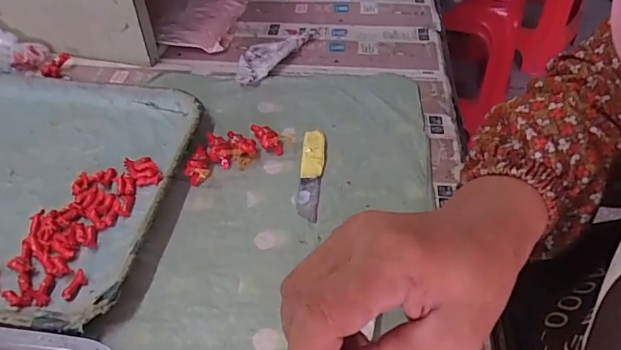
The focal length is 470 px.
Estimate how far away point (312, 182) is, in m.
0.421
